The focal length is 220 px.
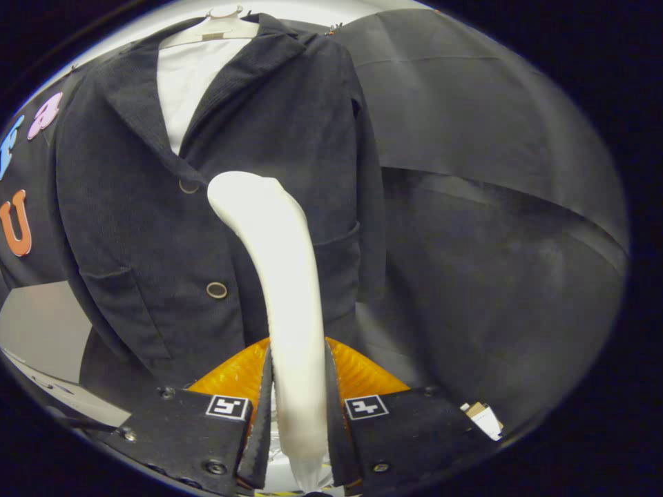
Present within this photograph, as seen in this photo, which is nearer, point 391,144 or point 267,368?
point 267,368

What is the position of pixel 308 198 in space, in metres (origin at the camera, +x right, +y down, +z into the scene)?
(-0.023, -0.060, 0.227)

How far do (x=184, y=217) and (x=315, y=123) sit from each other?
0.563 feet

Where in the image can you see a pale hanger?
[214, 27]

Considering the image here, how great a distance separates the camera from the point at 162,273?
168 mm

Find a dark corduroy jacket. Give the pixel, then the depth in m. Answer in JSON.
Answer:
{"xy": [131, 208], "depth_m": 0.134}

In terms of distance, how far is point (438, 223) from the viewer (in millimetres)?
457

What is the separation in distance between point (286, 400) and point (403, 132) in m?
0.558

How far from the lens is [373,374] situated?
93mm

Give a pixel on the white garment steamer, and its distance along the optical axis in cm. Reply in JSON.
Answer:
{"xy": [284, 276], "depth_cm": 11.6}

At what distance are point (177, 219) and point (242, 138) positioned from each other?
0.106 m

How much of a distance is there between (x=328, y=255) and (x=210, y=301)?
0.141 metres

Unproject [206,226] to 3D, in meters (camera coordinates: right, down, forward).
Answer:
(-0.114, -0.024, 0.181)

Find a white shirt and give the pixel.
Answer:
[190, 76]

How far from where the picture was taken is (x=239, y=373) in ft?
0.284

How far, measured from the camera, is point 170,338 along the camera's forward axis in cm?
18.7

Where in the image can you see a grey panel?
(41, 331)

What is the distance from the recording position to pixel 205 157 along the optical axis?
0.161 meters

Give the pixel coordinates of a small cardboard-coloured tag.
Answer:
(482, 416)

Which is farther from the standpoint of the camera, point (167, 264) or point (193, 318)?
point (193, 318)

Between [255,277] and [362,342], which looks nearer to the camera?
[255,277]

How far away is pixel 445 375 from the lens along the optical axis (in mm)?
540

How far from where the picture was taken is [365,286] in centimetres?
35.7
